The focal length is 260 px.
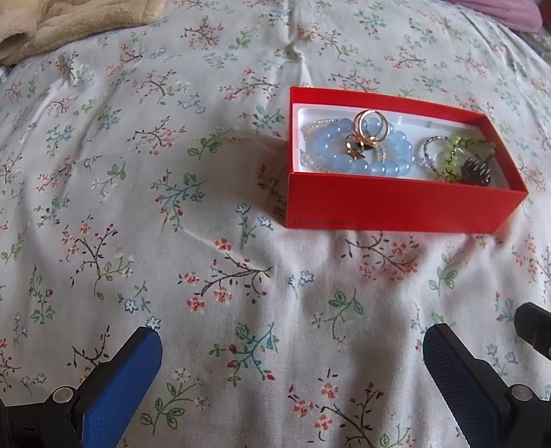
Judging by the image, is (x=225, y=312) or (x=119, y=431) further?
(x=225, y=312)

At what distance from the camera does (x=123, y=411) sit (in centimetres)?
7.3

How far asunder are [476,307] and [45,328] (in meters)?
0.32

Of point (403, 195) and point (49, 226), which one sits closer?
point (403, 195)

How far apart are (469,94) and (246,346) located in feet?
1.23

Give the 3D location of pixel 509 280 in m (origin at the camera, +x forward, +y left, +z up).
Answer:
(0.191, -0.187, -0.044)

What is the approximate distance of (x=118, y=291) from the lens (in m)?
0.19

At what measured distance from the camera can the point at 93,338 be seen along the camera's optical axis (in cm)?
17.1

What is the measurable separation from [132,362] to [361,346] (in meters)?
0.14

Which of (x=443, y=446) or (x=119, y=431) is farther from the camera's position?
(x=443, y=446)

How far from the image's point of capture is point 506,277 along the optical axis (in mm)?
193

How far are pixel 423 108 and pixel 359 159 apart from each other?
90 millimetres

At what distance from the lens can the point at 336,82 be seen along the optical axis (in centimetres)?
30.2

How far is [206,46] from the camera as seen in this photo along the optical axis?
0.35 m

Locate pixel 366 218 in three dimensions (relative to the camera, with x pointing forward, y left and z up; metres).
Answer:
(0.202, -0.061, 0.004)

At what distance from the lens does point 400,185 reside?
0.17 m

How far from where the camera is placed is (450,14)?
1.237 feet

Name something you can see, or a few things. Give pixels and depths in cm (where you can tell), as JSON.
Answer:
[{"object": "pale blue bead bracelet", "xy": [336, 160]}, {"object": "red box", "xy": [403, 207], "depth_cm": 19.0}]
